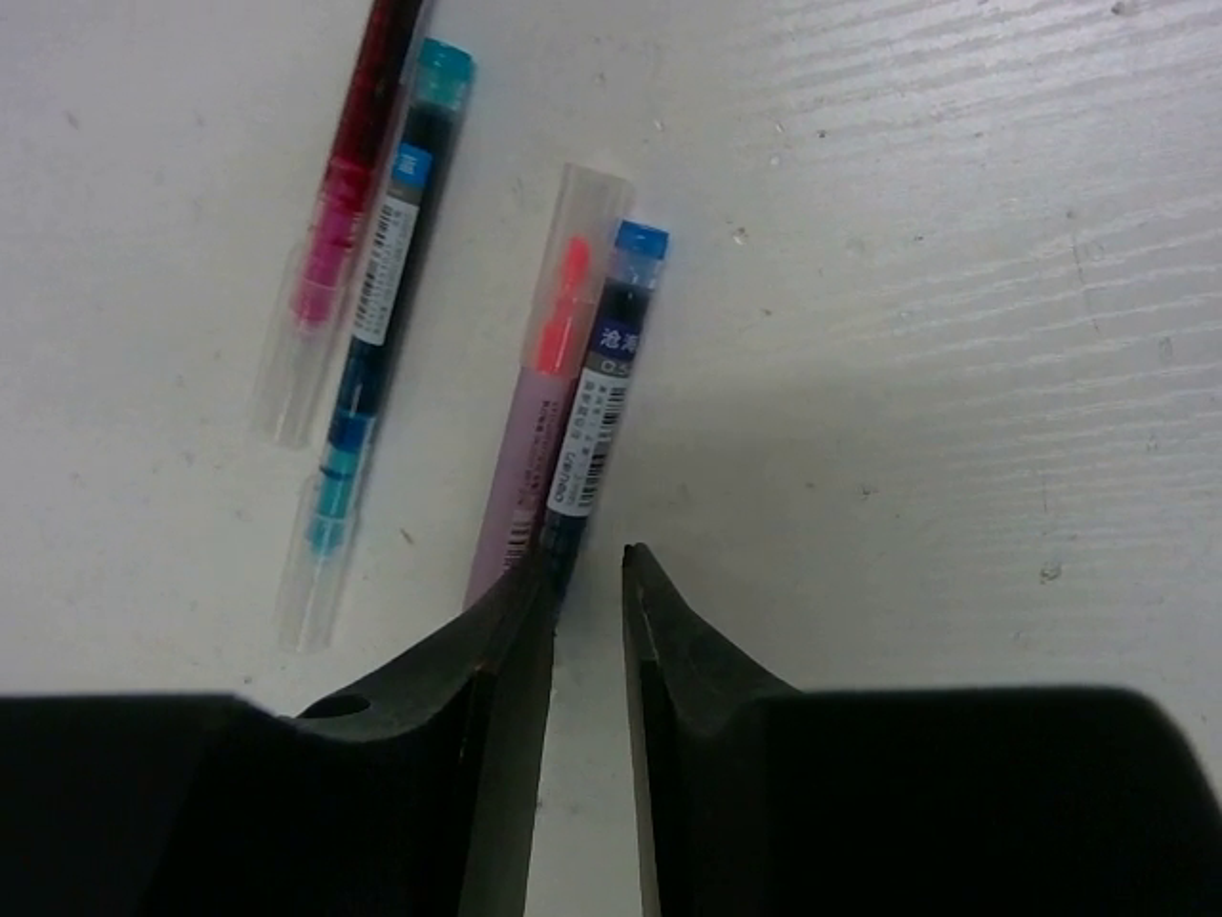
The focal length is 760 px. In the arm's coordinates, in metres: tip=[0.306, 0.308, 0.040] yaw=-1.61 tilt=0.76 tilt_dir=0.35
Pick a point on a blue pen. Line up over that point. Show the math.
Blue pen: at (602, 383)
Spot straight below the gripper: (614, 541)
Gap right in the image ≈ 0.000 m
Gap up in the image ≈ 0.035 m
Image right, in the arm's axes = (cos(yaw), sin(yaw)) = (cos(-1.61), sin(-1.61)) = (-0.039, -0.999)
Image up, in the arm's axes = (-sin(yaw), cos(yaw)) = (0.999, -0.039)
Move = gap right * image right + gap up * image up = 0.000 * (-0.039, -0.999) + 0.035 * (0.999, -0.039) = (0.035, -0.001) m
Target = tip + move = (0.306, 0.308) + (0.035, -0.001) = (0.341, 0.307) m
Distance to move = sqrt(0.035^2 + (-0.001)^2) = 0.035 m
Lined up before the move (within 0.02 m)? 0.035 >= 0.02, so no
